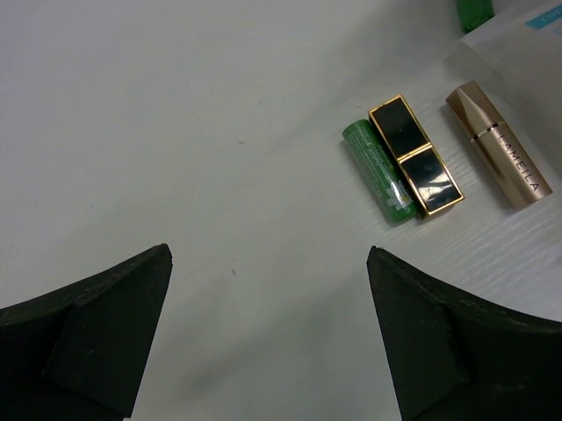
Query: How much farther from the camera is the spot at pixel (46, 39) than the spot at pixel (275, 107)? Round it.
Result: 6 cm
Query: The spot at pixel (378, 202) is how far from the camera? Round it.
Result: 22 cm
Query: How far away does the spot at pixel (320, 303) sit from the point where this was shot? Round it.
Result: 22 cm
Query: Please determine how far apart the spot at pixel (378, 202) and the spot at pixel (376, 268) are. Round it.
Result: 9 cm
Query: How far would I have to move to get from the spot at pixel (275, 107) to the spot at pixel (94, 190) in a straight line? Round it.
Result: 16 cm
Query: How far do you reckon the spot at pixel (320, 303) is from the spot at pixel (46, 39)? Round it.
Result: 34 cm
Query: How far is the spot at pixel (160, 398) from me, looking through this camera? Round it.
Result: 24 cm
